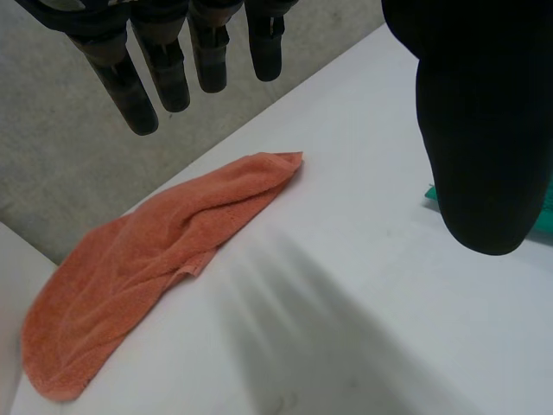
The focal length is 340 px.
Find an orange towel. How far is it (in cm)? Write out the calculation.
Position in the image: (148, 260)
Edge pixels: (25, 372), (238, 159)
Size in pixels = √((238 − 25)² + (372 − 159)²) = 301 px
Physical size ≈ 33.7 cm
Distance from the camera = focal length × physical size ÷ size in pixels = 340 × 33.7 ÷ 301 = 38.1 cm
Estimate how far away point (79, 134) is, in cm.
61.4
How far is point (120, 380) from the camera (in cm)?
30.4
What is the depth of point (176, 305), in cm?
34.9
